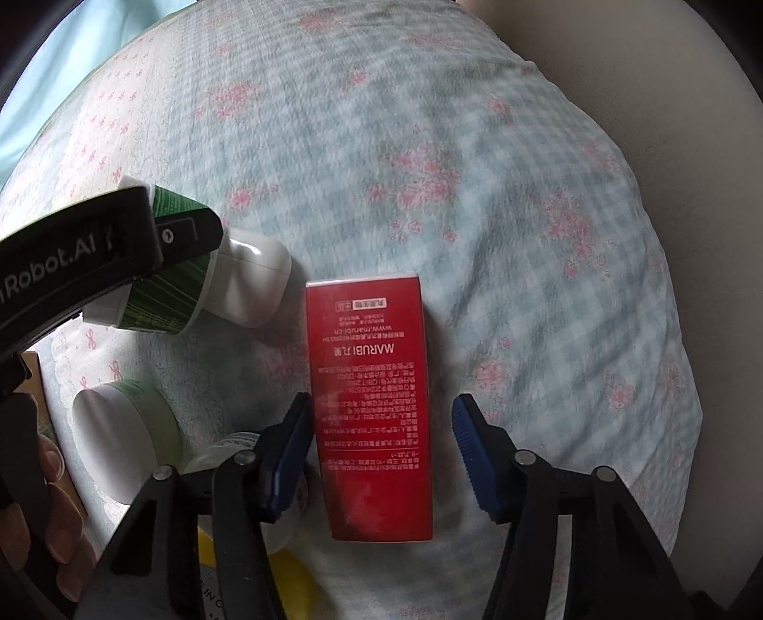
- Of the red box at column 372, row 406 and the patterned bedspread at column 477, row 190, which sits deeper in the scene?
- The patterned bedspread is further.
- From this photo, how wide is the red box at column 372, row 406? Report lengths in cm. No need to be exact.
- 4 centimeters wide.
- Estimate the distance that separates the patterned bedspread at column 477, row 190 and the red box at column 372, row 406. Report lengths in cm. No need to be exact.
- Just about 12 centimeters.
